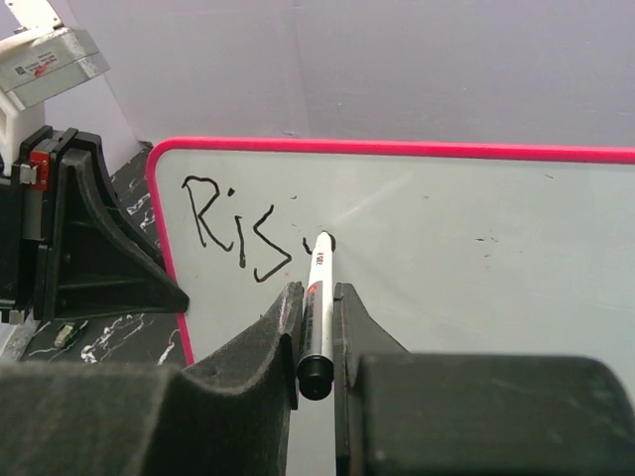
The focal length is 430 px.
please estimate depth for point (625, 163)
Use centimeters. Its depth is about 17.4 centimeters.
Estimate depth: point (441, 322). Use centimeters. 23.7 centimeters or so.
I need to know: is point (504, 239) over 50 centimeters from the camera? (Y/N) N.
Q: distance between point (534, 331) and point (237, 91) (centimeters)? About 65.3 centimeters.
